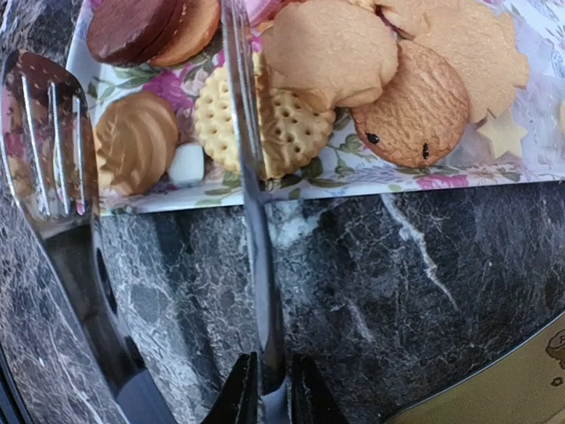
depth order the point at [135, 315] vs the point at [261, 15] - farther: point at [135, 315]
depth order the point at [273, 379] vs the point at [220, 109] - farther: point at [220, 109]
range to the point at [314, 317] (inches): 4.0
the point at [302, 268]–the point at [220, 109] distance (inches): 2.4
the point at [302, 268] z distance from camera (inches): 4.1
